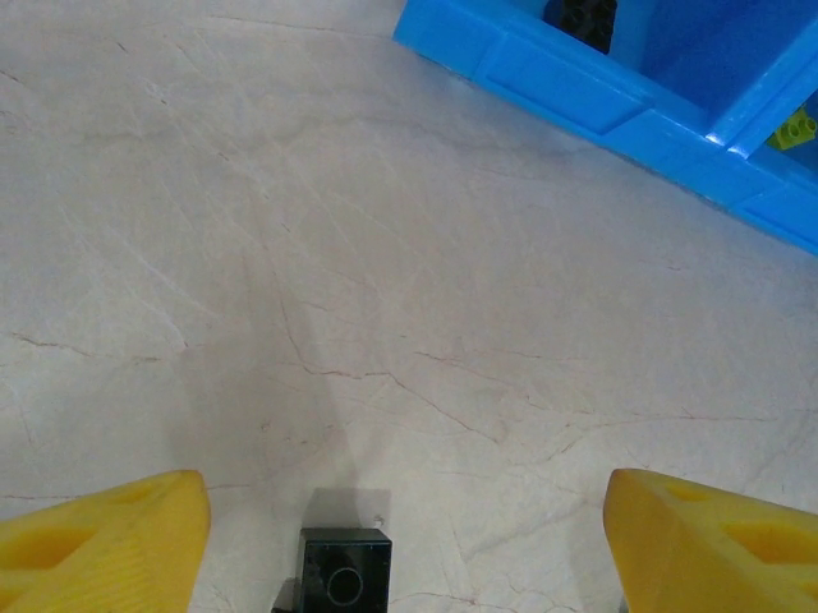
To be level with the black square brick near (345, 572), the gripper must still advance 2.0 inches.
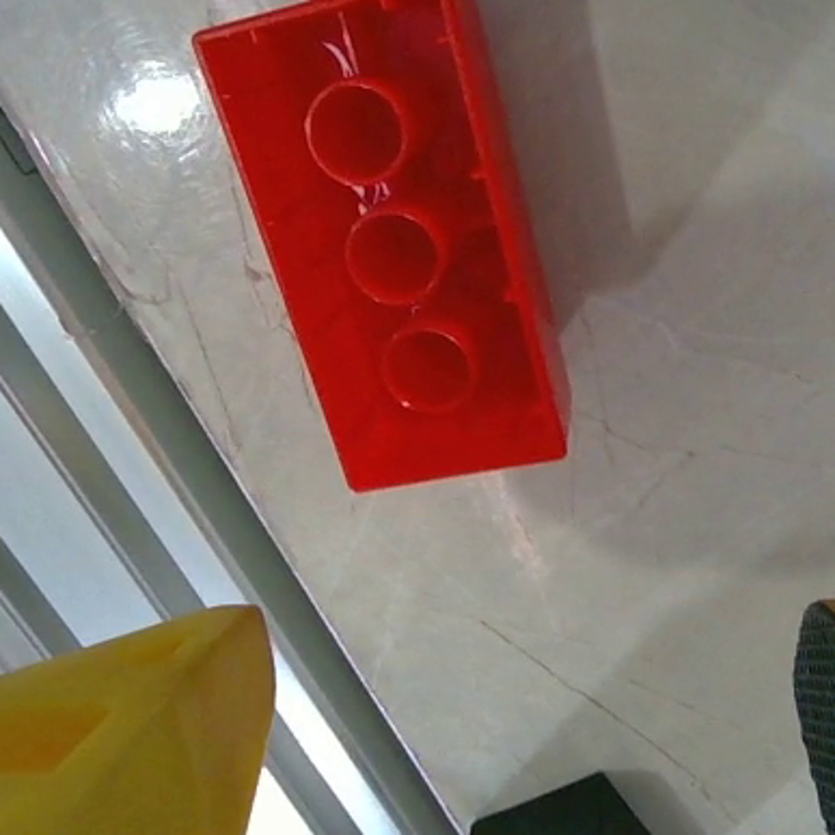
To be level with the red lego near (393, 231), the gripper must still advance 1.6 inches.
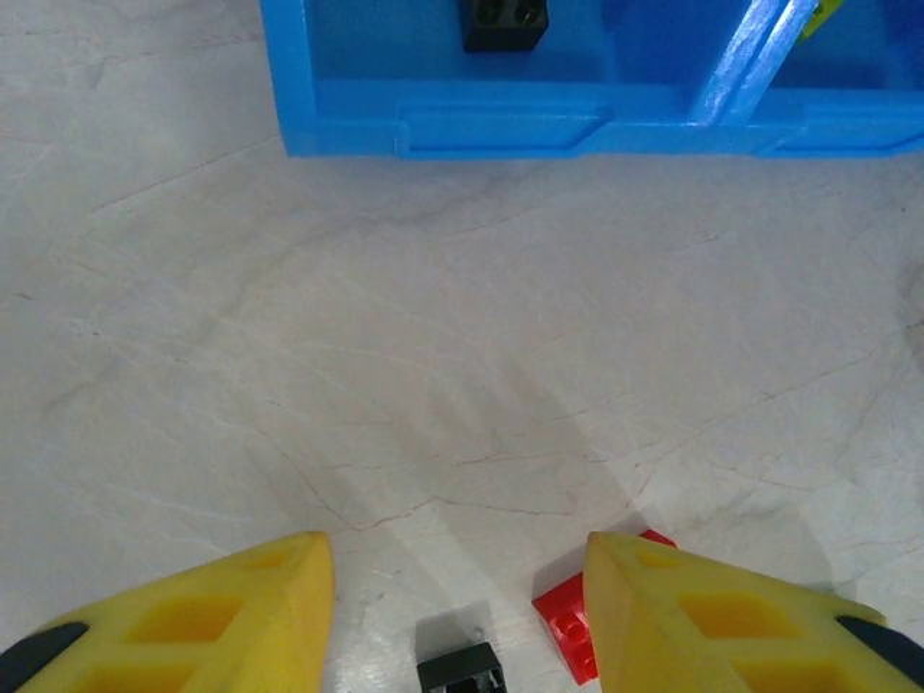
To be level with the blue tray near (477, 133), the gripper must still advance 5.9 inches.
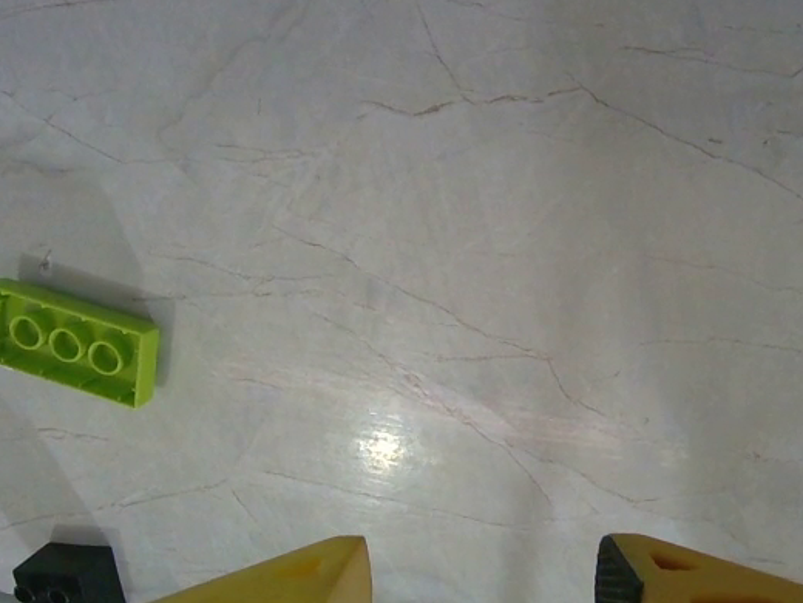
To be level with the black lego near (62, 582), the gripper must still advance 4.4 inches.
